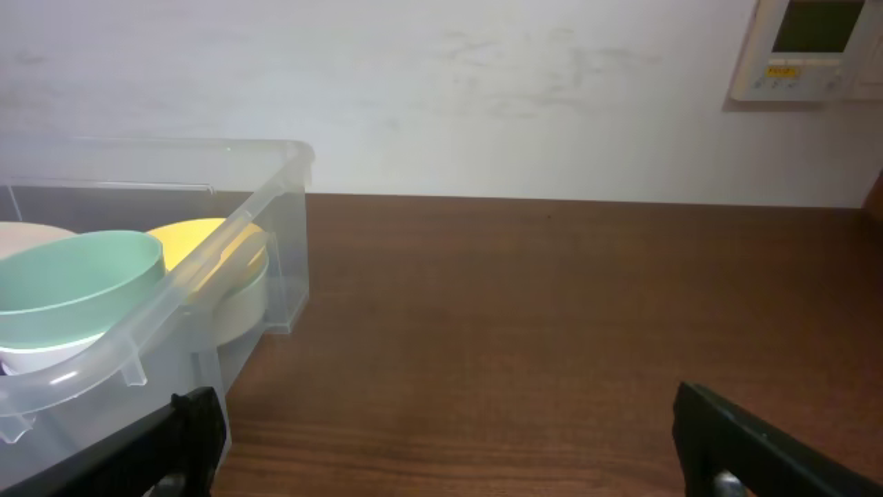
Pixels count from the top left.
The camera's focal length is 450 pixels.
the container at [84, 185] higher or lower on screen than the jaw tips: higher
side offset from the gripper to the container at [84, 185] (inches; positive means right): -12.6
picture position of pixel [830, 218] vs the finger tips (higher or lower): higher
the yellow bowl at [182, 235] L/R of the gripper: left
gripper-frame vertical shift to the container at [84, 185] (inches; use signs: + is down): 1.8
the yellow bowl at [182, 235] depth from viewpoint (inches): 15.1
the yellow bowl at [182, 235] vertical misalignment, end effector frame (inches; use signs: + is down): 3.1
